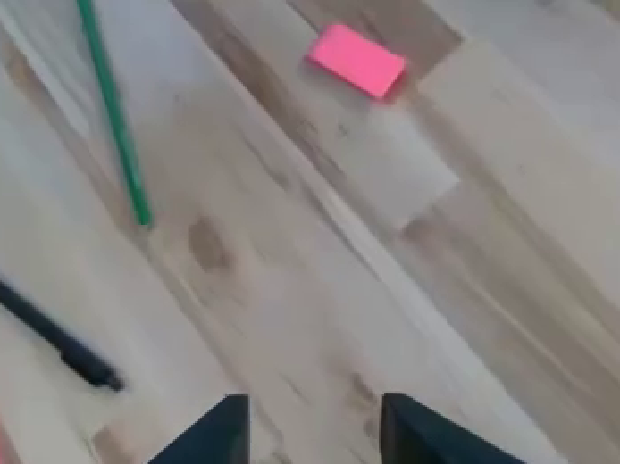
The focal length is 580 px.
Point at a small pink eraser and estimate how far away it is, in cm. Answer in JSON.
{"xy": [365, 65], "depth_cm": 27.3}
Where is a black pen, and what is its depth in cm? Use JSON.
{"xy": [79, 356], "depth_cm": 30.3}
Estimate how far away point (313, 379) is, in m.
0.263
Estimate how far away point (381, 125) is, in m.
0.269
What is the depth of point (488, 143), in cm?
25.0
